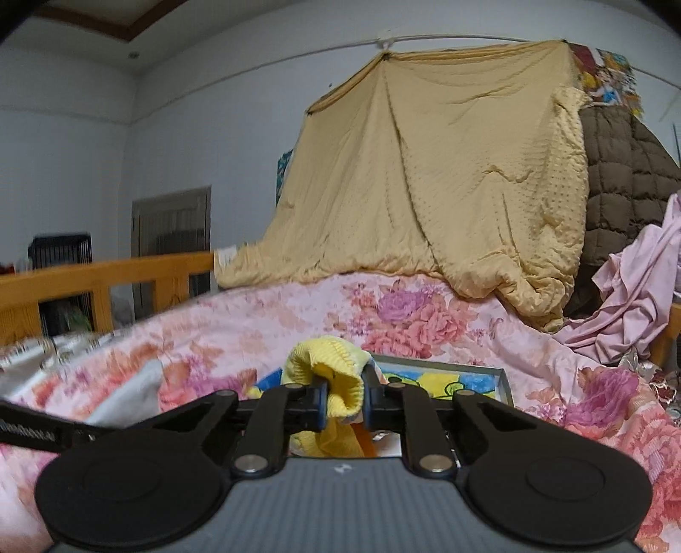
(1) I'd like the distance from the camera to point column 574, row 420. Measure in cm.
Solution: 31.3 centimetres from the camera.
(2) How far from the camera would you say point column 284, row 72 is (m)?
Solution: Approximately 1.386 metres.
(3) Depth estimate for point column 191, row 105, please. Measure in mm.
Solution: 1659 millimetres from the camera.
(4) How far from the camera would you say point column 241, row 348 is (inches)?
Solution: I'd say 22.5 inches.
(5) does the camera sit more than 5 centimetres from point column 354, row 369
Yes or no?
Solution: yes
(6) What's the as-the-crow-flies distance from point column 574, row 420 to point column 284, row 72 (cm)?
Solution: 186.1 centimetres
